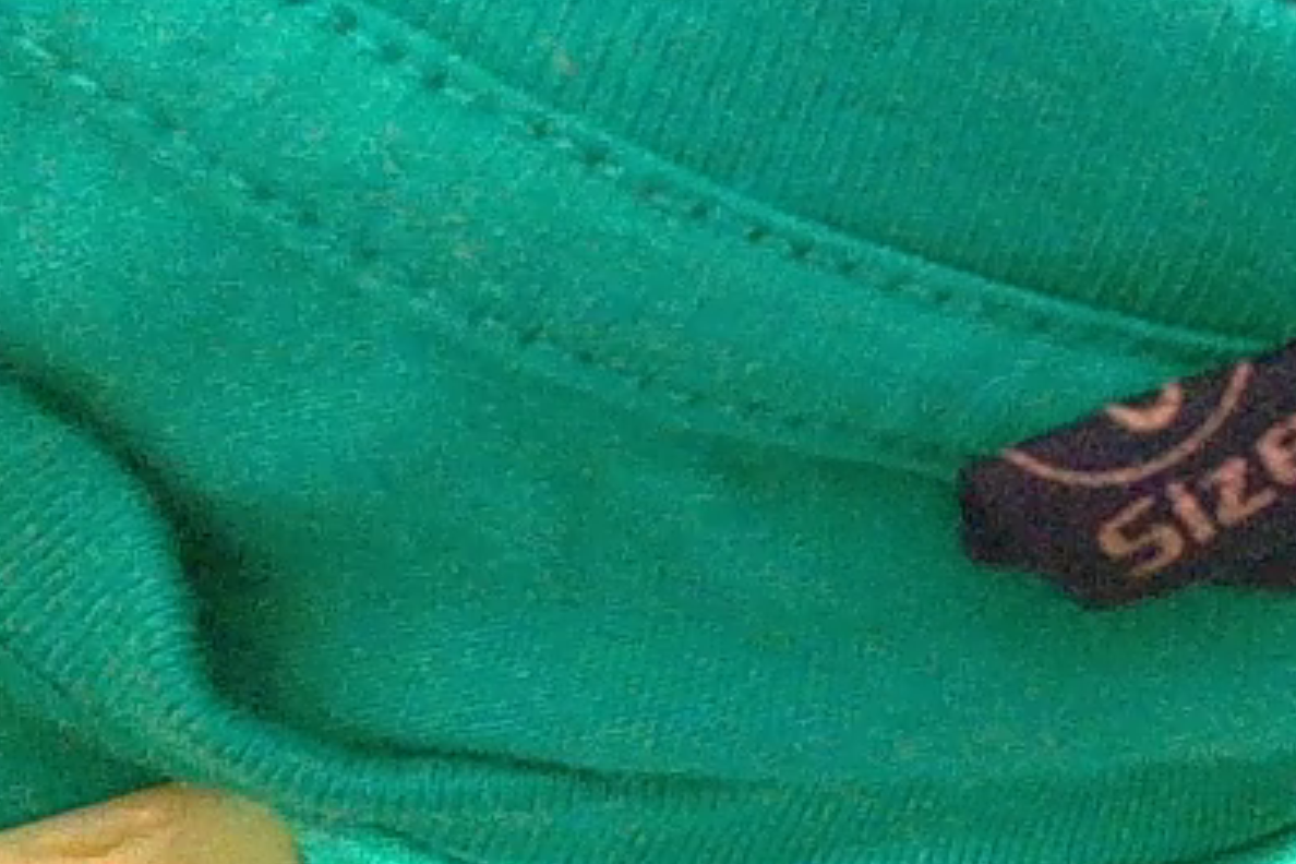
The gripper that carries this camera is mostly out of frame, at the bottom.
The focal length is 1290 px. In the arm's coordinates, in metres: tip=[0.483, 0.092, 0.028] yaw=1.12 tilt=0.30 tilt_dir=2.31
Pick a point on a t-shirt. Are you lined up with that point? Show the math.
T-shirt: at (492, 83)
Spot straight below the gripper: (824, 837)
Error right in the image ≈ -0.020 m
Error up in the image ≈ 0.053 m
Image right, in the arm's axes = (cos(yaw), sin(yaw)) = (cos(1.12), sin(1.12)) = (0.436, 0.900)
Image up, in the arm's axes = (-sin(yaw), cos(yaw)) = (-0.900, 0.436)
Move = error right × image right + error up × image up = -0.020 × (0.436, 0.900) + 0.053 × (-0.900, 0.436) = (-0.056, 0.005) m
Goal = tip + move = (0.483, 0.092) + (-0.056, 0.005) = (0.427, 0.097) m
Distance to move = √((-0.056)² + 0.005²) = 0.056 m
Lined up (within 0.02 m)? 0.056 ≥ 0.02, so no
